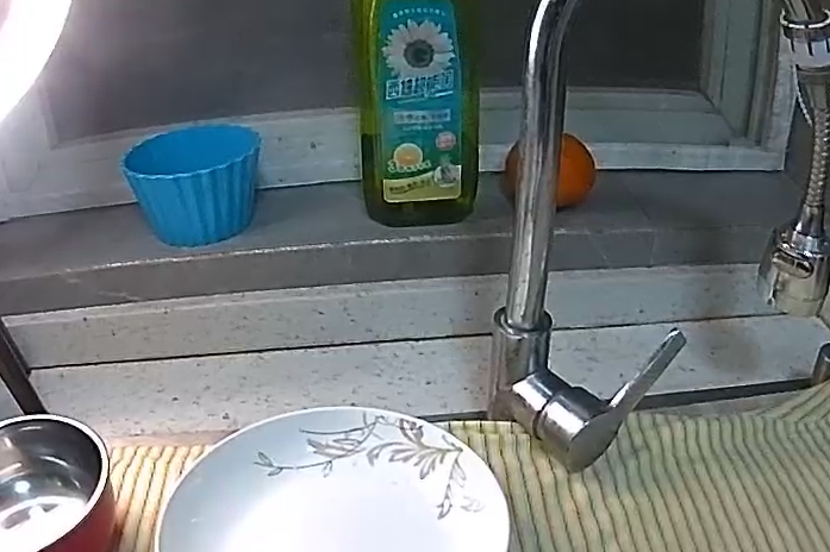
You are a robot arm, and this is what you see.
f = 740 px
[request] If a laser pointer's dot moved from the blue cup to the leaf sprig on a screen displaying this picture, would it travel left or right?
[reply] Right.
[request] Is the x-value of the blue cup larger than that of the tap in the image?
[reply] No.
